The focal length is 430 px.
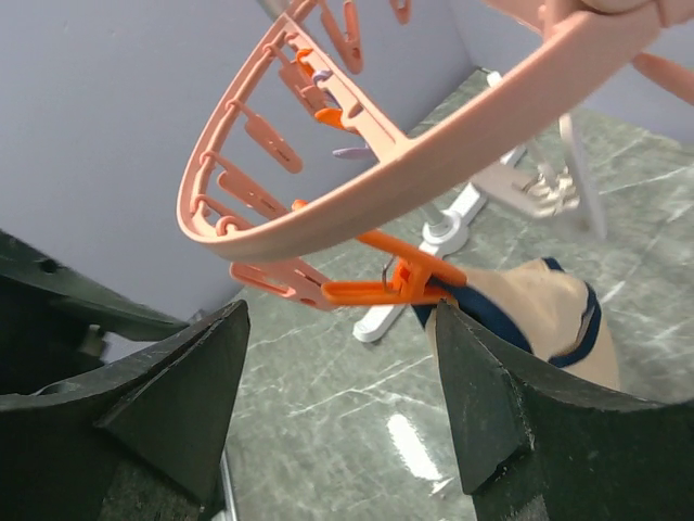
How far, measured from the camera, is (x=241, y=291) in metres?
0.820

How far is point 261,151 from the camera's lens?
724 mm

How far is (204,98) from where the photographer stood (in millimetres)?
645

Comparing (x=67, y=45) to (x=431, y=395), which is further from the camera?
(x=67, y=45)

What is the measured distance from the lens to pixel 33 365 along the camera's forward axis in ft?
0.740

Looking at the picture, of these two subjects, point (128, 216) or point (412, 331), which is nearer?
point (412, 331)

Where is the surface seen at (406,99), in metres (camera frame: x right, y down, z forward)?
(0.092, -0.290, 0.778)

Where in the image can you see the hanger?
(488,119)

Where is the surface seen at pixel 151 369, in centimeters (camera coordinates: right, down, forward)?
(-4.1, 2.2, 8.5)

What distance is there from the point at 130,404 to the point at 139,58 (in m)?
0.650

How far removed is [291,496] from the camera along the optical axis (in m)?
0.524

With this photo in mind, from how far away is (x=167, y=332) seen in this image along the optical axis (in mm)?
220

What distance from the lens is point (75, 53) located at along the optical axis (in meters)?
0.556

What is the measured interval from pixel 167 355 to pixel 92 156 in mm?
663

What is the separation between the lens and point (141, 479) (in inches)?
3.02

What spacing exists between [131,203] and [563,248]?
2.101 feet

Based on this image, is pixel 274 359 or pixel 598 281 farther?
pixel 274 359

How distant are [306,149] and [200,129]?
0.180 meters
